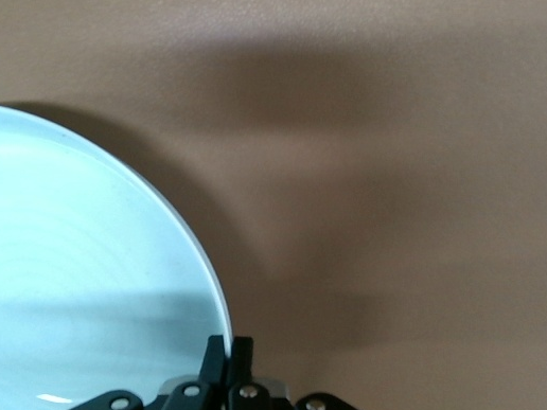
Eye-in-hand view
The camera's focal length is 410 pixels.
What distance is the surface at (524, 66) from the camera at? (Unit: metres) 0.140
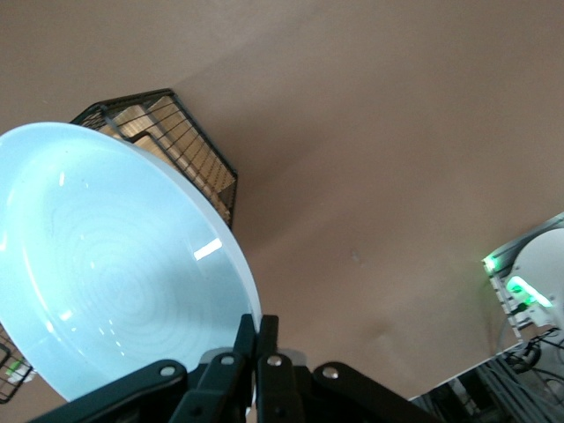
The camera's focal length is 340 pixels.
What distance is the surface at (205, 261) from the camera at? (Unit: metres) 0.165
